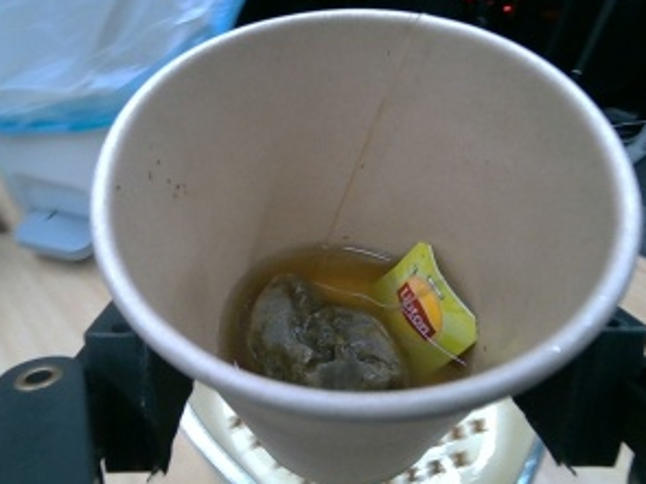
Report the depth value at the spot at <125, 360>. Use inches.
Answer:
Looks like 2.6 inches.
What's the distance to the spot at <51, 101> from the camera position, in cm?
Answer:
It's 28.2 centimeters away.
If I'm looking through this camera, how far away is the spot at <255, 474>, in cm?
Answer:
About 17.4 centimeters.
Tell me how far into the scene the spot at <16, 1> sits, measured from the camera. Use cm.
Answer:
24.1 centimeters or so.
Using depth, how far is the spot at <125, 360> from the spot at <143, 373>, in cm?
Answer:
I'd say 0.3 centimeters.
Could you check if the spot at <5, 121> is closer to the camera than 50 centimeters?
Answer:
Yes
